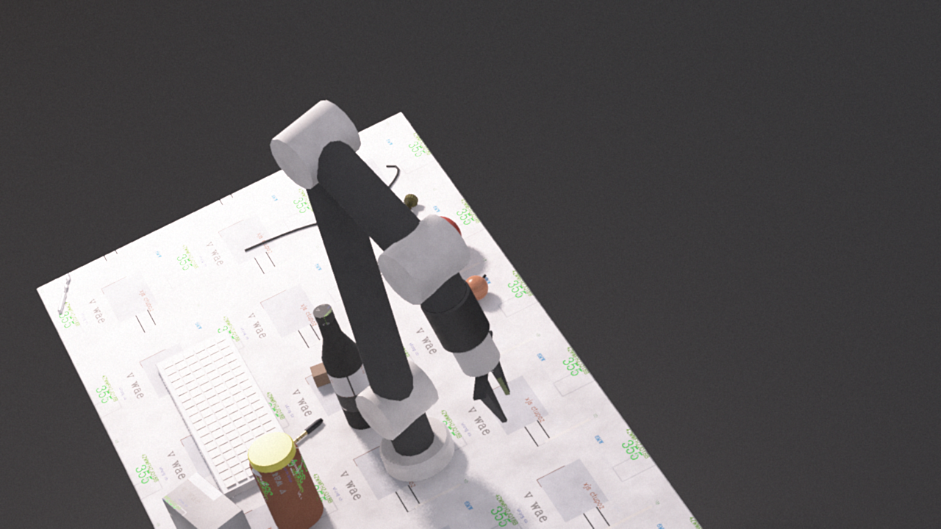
Operator: How far away from the viewer does the plug at (309, 429) sit, in feet?
Robot: About 15.3 feet.
Operator: How far away does the bolt at (411, 200) sit from the point where this was shot, in feet?
Robot: About 16.4 feet.
Operator: What distance is the keyboard at (220, 408) from the camera at, in feet?
Robot: About 15.6 feet.
Operator: Quick check: how far is the ball at (478, 286) from the keyboard at (220, 408), in feet?
Robot: About 1.5 feet.
Operator: Need depth of point (136, 173) from the camera. Use feet.
Robot: About 22.3 feet.
Operator: Estimate the true distance between the bolt at (411, 200) and the plug at (309, 429). Use feet.
Robot: About 1.7 feet.
